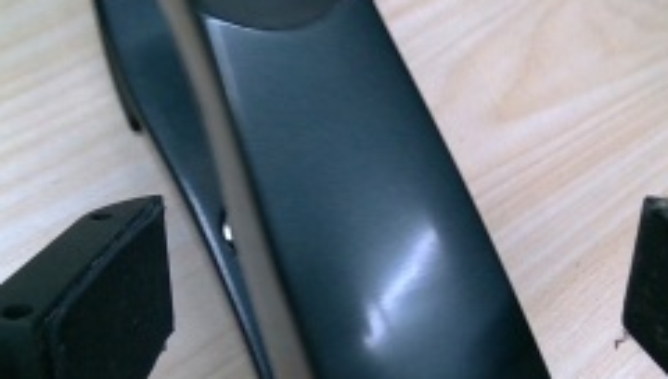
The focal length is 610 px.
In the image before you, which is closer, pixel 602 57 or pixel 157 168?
pixel 157 168

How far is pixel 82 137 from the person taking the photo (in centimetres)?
18.1

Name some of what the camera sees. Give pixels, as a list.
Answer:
- black stapler (357, 274)

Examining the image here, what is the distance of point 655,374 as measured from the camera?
175mm

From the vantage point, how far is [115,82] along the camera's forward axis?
0.603 feet

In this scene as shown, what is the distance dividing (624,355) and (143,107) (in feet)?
0.519

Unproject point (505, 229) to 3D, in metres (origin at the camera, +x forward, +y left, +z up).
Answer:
(0.188, -0.054, -0.013)

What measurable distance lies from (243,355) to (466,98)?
11.2 centimetres

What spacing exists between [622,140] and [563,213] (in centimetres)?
3.9

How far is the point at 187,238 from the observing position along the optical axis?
173mm

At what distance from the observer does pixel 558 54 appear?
22.0 centimetres

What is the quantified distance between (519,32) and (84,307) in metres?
0.190

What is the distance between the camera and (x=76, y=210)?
0.172 m

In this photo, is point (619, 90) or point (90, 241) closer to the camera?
point (90, 241)

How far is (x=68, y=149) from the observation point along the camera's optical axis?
7.04 inches

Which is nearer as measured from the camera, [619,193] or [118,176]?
[118,176]

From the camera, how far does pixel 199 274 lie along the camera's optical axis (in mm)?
169

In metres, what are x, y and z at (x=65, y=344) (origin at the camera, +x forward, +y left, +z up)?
(0.071, 0.031, -0.018)
